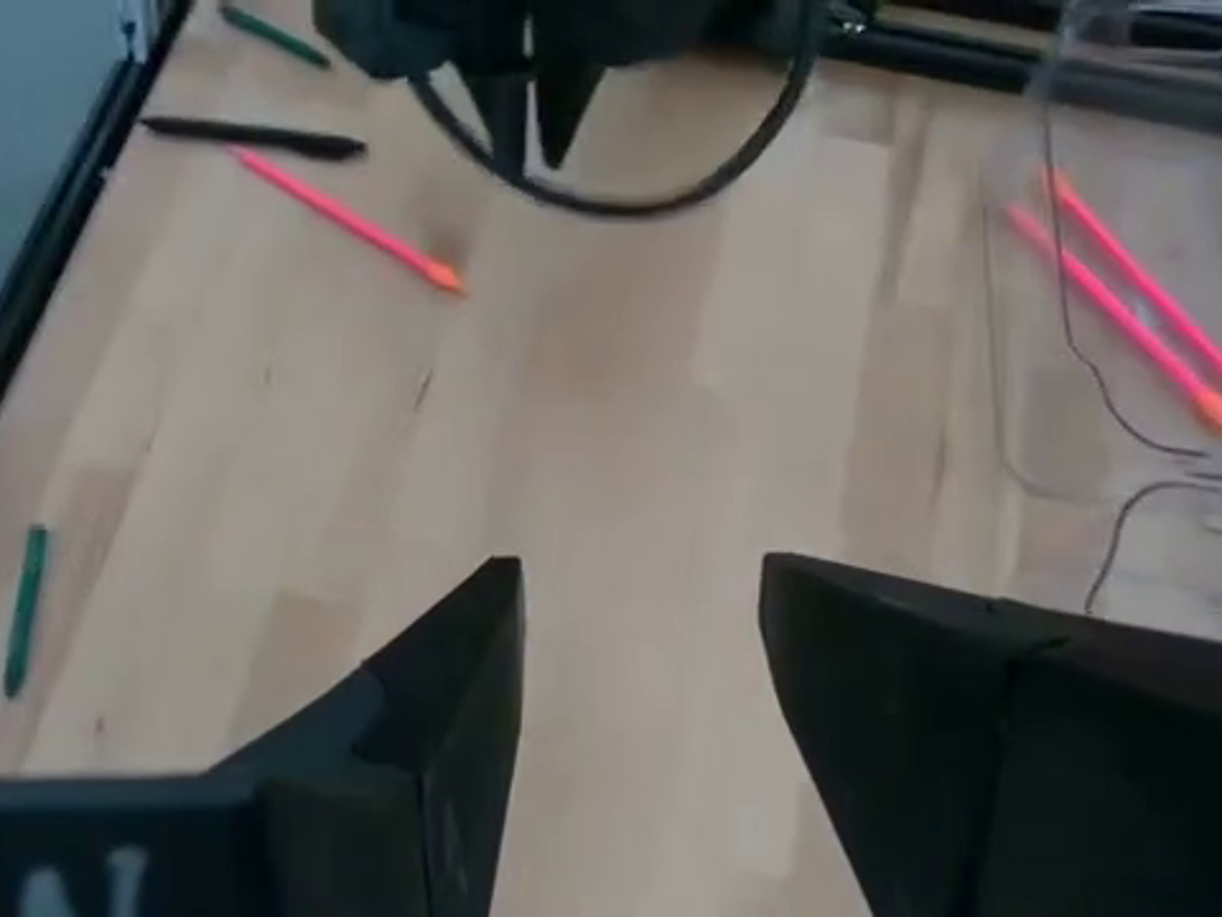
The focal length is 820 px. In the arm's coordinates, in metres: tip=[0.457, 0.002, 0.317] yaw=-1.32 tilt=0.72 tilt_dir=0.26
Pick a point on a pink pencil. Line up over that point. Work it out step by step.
Pink pencil: at (441, 276)
Spot straight below the gripper: (603, 717)
Error right in the image ≈ -0.096 m
Error up in the image ≈ 0.247 m
Image right, in the arm's axes = (cos(yaw), sin(yaw)) = (cos(-1.32), sin(-1.32)) = (0.248, -0.969)
Image up, in the arm's axes = (-sin(yaw), cos(yaw)) = (0.969, 0.248)
Move = error right * image right + error up * image up = -0.096 * (0.248, -0.969) + 0.247 * (0.969, 0.248) = (0.216, 0.154) m
Target = tip + move = (0.457, 0.002) + (0.216, 0.154) = (0.673, 0.156) m
Distance to move = sqrt(0.216^2 + 0.154^2) = 0.265 m
Lined up before moving (within 0.02 m)? 0.265 >= 0.02, so no
